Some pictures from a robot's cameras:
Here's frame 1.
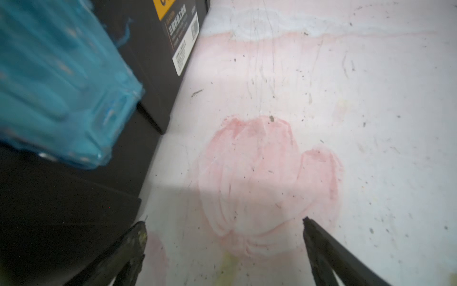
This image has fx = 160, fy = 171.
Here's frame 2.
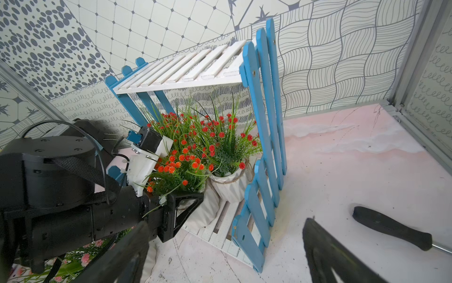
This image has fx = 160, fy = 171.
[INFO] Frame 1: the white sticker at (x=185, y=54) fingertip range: 16 centimeters
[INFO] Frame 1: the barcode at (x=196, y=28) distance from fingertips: 20 centimeters
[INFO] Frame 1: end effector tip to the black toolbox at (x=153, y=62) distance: 11 centimeters
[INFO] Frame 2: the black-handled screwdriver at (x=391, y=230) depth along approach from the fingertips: 10 centimeters
